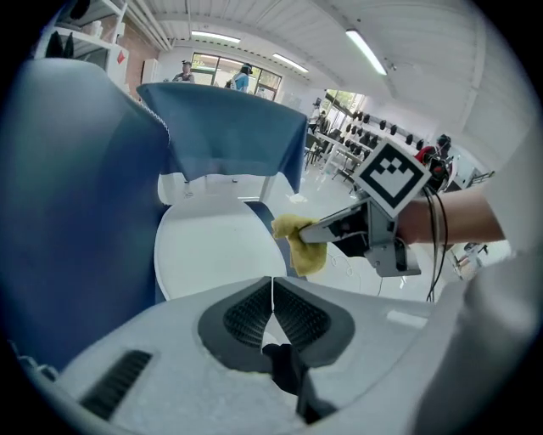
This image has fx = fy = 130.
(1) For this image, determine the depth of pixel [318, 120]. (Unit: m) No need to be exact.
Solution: 4.24m.
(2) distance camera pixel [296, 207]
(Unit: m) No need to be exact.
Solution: 1.39m.
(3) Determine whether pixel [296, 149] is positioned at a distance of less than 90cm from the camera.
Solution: Yes.
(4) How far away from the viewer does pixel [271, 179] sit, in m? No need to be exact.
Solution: 0.67m.
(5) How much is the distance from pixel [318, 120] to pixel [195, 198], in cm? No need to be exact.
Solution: 577cm.
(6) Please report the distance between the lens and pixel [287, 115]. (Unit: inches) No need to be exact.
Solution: 16in.
